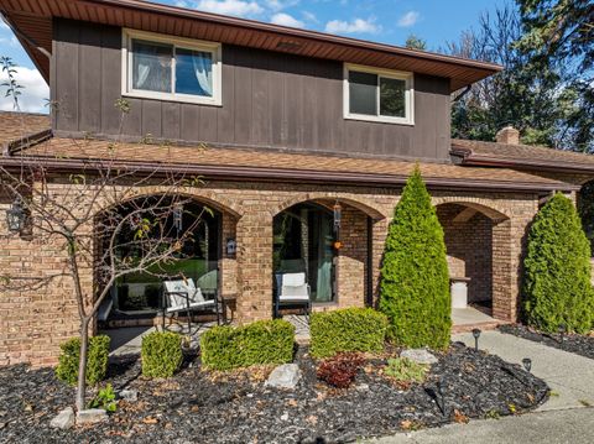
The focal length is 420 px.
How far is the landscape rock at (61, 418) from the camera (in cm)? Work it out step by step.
Endpoints: (49, 425), (73, 410)
Real span ≈ 28.0 cm
Apparent span = √((73 − 49)² + (425 − 410)²) = 28 px
Depth = focal length × real span / apparent span = 420 × 28.0 / 28 = 420.0 cm
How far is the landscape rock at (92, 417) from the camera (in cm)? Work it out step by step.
Endpoints: (75, 418), (108, 415)
Real span ≈ 32.5 cm
Apparent span = √((108 − 75)² + (418 − 415)²) = 33 px
Depth = focal length × real span / apparent span = 420 × 32.5 / 33 = 413.6 cm
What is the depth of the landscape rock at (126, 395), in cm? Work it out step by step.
Endpoints: (118, 395), (138, 395)
Real span ≈ 22.0 cm
Apparent span = 138 − 118 = 20 px
Depth = focal length × real span / apparent span = 420 × 22.0 / 20 = 462.0 cm
